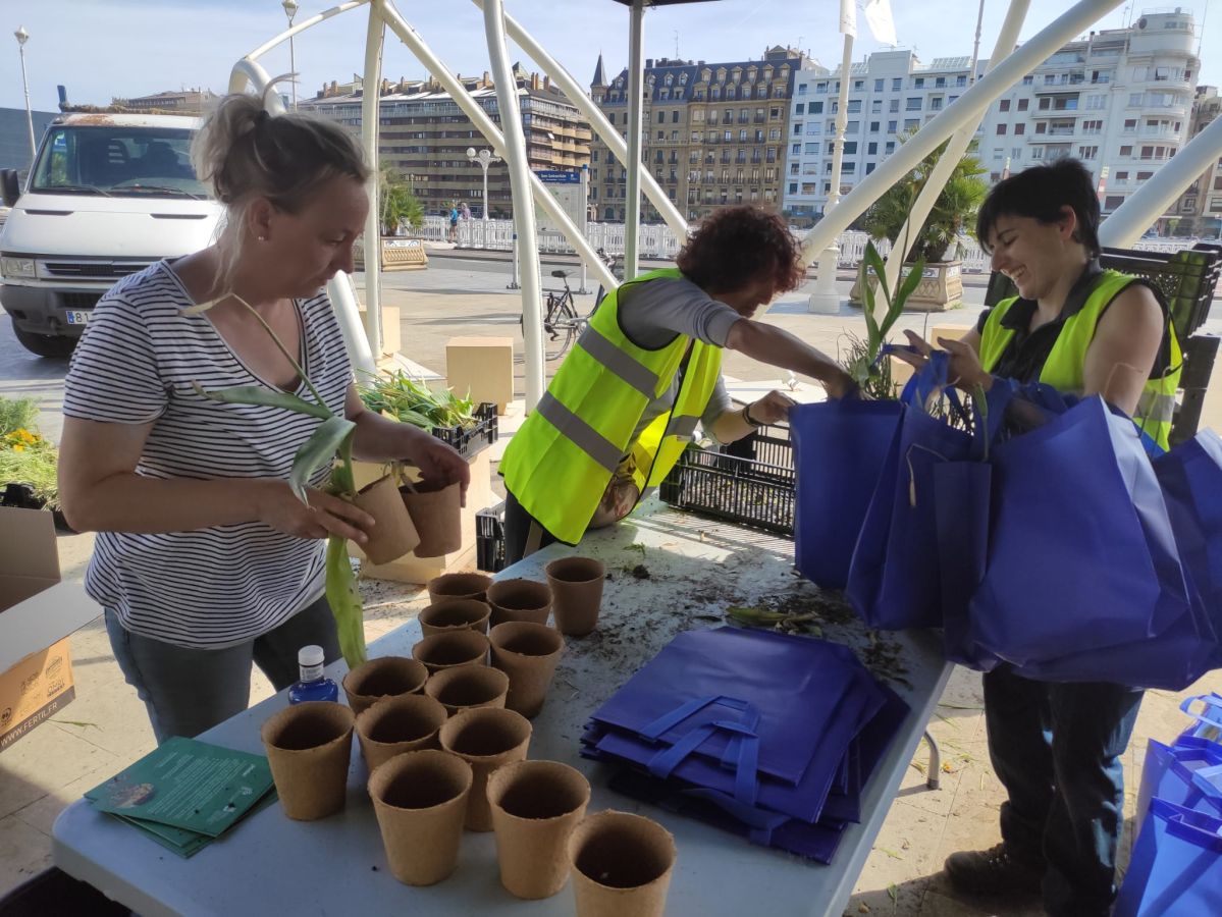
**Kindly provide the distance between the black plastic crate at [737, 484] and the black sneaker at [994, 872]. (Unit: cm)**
Around 99 cm

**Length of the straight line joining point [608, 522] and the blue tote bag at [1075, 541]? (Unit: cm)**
Around 105 cm

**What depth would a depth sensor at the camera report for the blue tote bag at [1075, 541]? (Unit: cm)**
Around 139 cm

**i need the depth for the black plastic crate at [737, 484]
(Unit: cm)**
Around 231 cm

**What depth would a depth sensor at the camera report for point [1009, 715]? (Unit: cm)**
Around 211 cm

